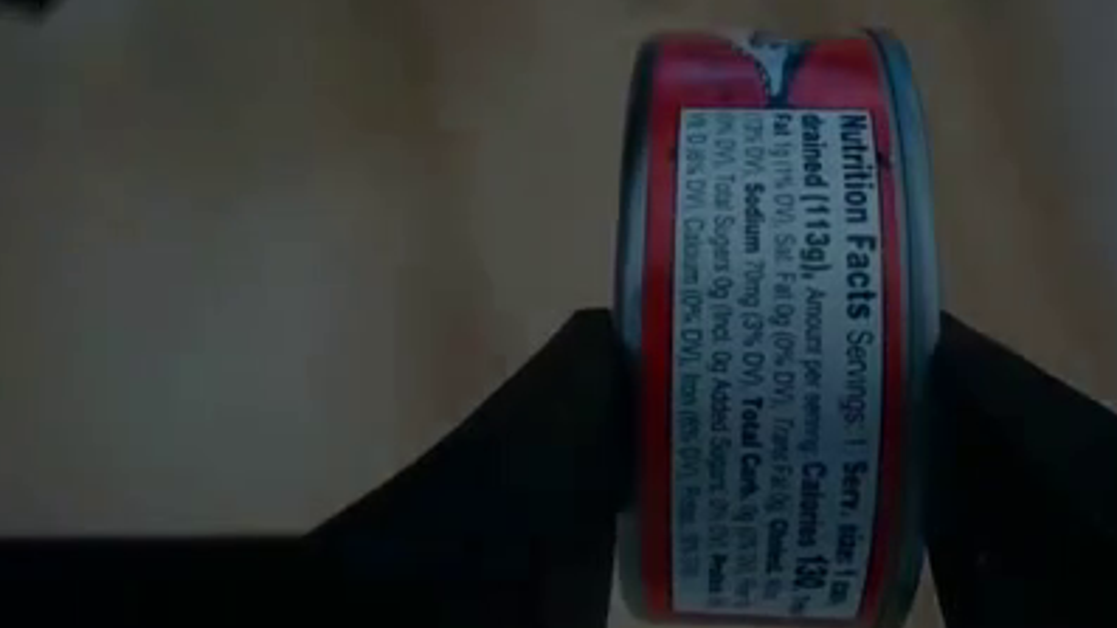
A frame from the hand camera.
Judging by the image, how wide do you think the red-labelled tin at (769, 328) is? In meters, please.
0.031 meters.
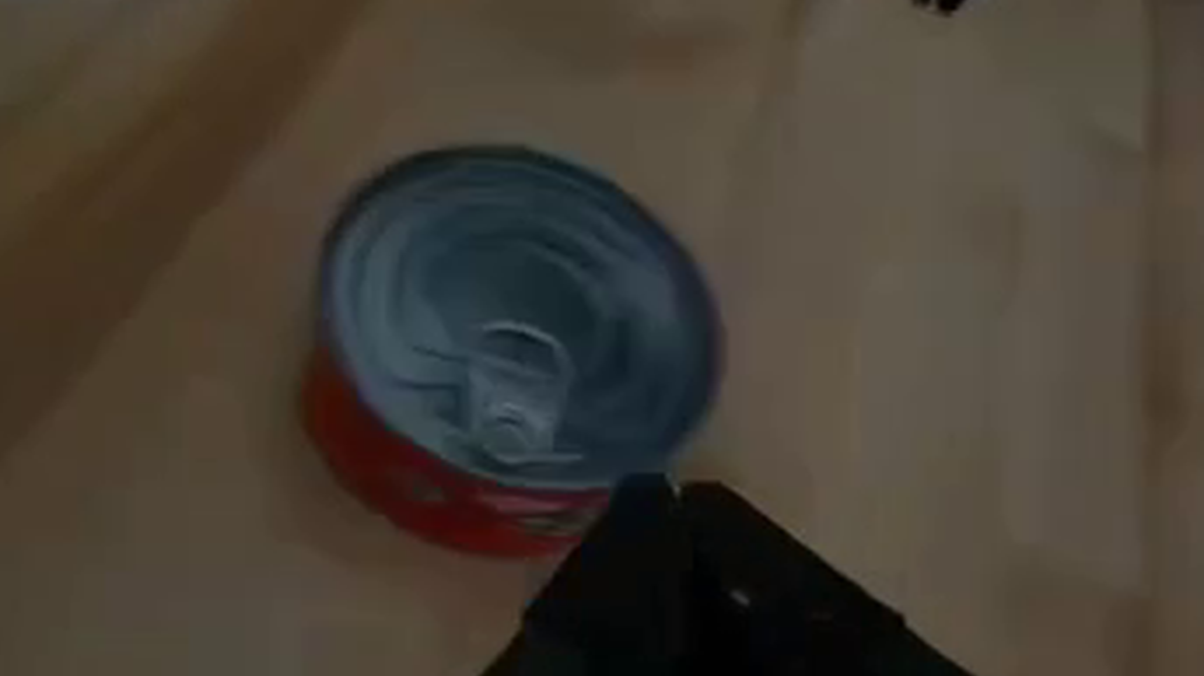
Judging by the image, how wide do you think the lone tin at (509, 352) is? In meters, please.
0.082 meters.
